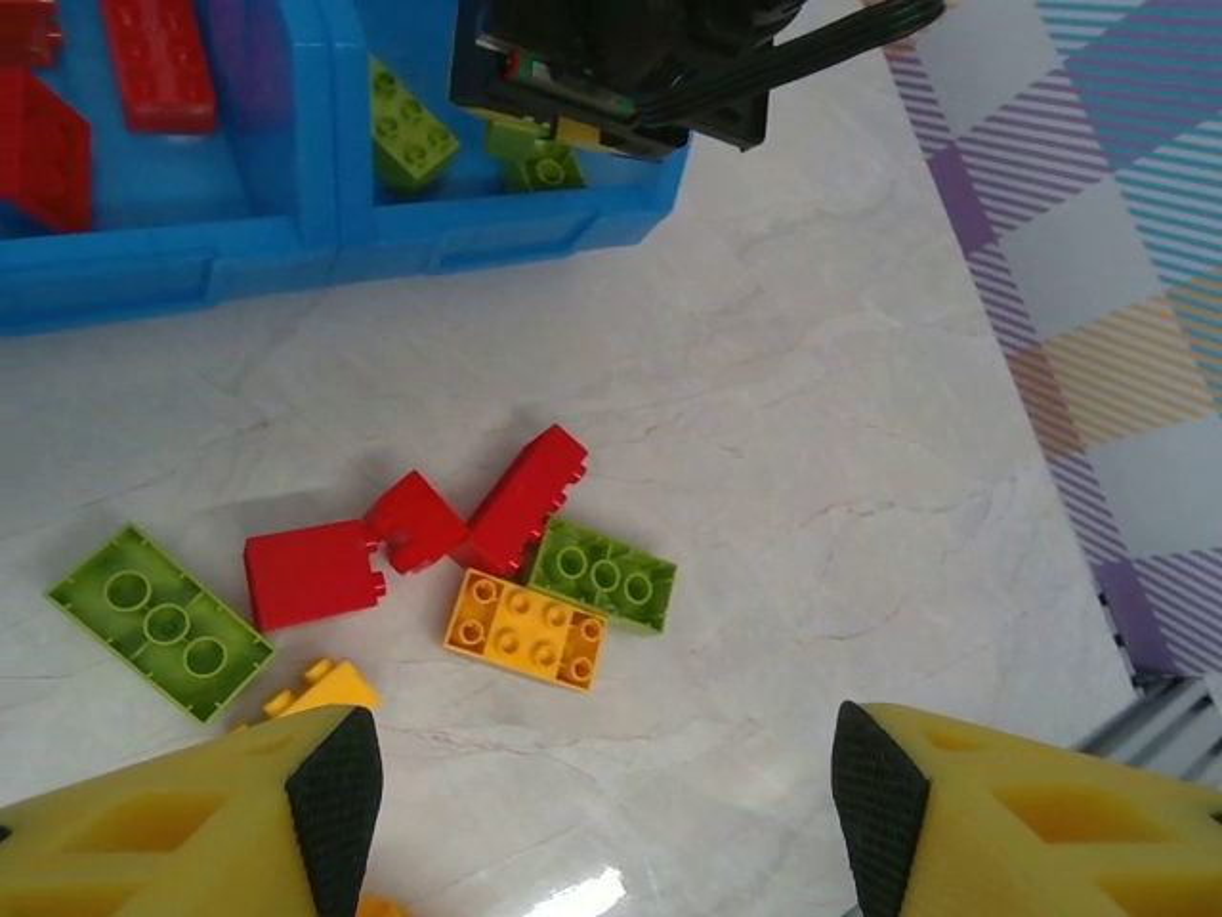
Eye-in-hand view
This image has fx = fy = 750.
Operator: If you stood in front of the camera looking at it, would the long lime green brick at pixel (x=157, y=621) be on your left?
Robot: no
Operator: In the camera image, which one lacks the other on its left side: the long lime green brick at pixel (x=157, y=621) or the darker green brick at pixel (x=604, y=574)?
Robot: the long lime green brick
